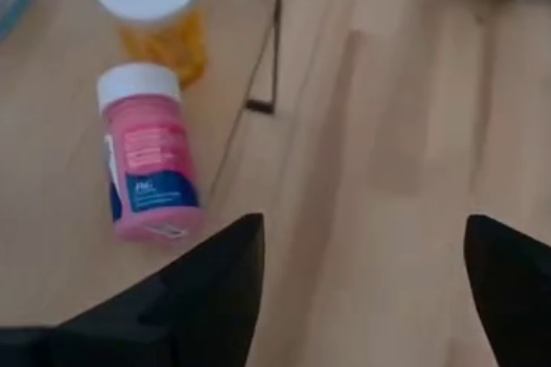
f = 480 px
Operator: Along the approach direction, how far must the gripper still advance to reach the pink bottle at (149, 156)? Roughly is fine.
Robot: 0.10 m
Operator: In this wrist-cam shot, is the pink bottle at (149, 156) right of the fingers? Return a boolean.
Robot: false
